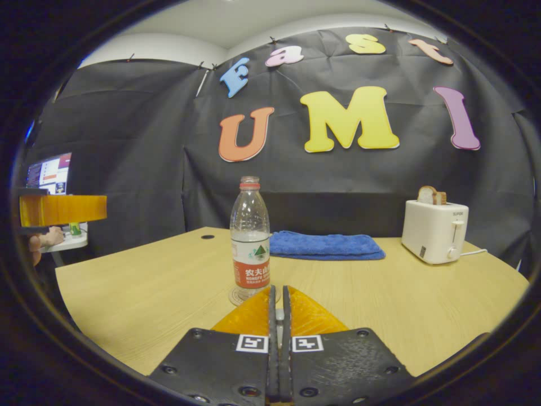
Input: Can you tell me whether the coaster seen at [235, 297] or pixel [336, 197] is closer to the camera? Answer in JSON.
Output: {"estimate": "coaster seen at [235, 297]"}
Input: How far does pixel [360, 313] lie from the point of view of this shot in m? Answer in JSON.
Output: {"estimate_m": 0.211}
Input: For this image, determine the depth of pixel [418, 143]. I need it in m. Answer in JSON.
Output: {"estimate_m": 0.456}
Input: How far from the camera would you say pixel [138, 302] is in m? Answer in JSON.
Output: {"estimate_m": 0.237}
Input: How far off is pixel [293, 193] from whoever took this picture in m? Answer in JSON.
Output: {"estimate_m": 0.750}
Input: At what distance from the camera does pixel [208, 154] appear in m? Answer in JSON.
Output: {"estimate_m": 0.927}
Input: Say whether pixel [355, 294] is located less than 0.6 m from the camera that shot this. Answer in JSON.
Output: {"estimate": true}
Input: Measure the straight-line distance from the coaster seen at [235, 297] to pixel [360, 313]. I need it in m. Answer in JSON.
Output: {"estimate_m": 0.218}
